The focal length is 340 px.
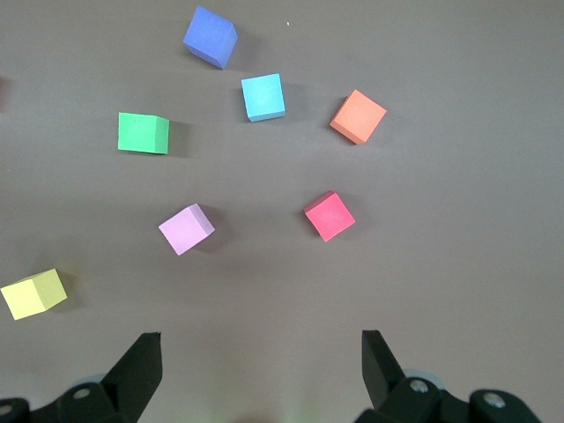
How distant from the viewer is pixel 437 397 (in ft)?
0.324

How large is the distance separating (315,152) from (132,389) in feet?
1.739

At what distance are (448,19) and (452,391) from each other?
0.692 metres

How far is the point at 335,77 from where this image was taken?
0.591 meters

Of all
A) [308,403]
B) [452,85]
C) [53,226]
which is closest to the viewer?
[452,85]

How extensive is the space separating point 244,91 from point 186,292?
1.255 feet

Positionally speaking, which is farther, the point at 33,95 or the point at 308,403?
the point at 308,403

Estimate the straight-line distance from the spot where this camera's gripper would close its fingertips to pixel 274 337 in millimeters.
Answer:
529

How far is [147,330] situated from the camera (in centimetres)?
66.2

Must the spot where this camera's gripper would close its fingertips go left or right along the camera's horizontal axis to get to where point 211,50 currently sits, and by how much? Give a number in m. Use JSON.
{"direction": "left", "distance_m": 0.104}

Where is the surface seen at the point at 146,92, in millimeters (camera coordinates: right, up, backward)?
(-243, 214, -600)

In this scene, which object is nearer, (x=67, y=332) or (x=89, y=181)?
(x=89, y=181)

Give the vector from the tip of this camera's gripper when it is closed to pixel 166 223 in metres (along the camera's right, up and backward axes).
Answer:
(-0.188, 0.042, -0.410)

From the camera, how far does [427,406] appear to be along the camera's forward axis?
3.73 inches

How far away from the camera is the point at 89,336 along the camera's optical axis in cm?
66.5

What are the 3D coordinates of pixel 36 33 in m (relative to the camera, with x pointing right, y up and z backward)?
(-0.429, 0.312, -0.587)

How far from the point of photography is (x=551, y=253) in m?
0.626

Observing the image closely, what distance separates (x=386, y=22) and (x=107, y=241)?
0.633 meters

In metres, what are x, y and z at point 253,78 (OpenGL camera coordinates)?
(-0.049, 0.213, -0.540)

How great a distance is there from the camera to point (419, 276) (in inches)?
25.12

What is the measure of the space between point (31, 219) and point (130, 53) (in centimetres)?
35.7

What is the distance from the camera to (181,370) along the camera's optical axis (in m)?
0.673

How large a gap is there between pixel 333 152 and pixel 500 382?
56.0 cm

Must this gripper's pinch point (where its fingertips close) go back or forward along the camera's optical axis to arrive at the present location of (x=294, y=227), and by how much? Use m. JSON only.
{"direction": "forward", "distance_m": 0.466}

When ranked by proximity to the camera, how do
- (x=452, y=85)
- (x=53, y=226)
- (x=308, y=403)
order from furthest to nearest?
(x=308, y=403)
(x=53, y=226)
(x=452, y=85)

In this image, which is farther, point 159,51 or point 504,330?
point 504,330

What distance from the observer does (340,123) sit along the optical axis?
21.49 inches
